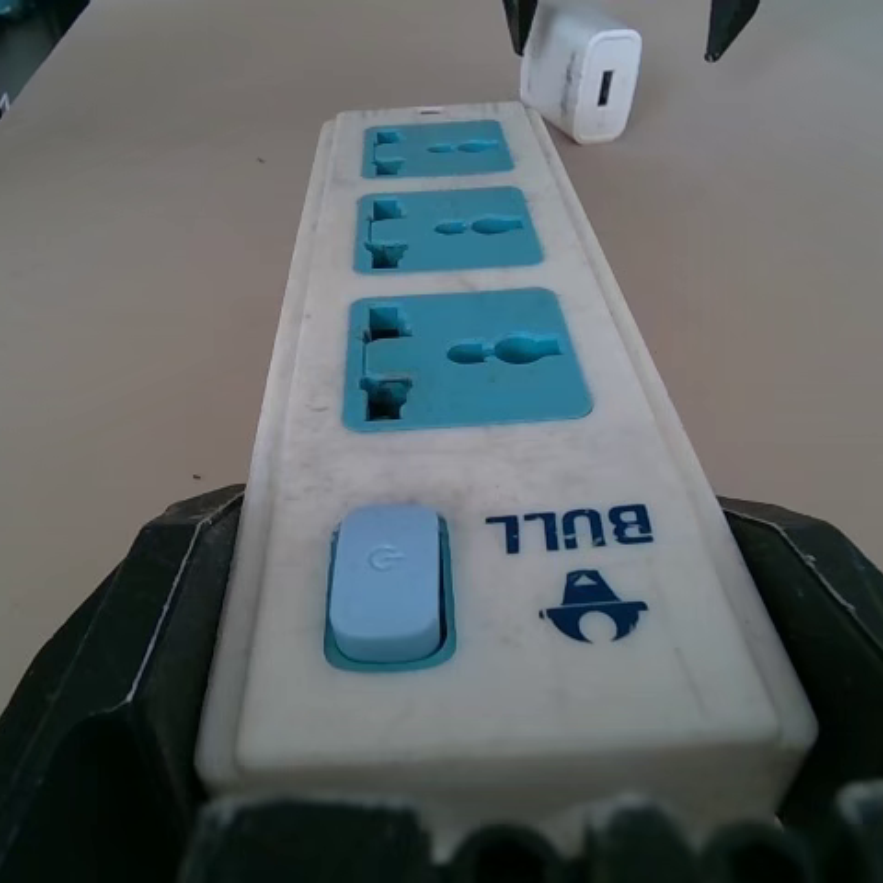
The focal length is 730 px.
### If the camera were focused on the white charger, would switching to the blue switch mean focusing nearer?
yes

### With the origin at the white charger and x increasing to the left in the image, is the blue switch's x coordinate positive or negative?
positive

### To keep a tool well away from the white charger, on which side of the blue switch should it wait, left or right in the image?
left

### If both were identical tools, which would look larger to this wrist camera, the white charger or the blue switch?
the blue switch

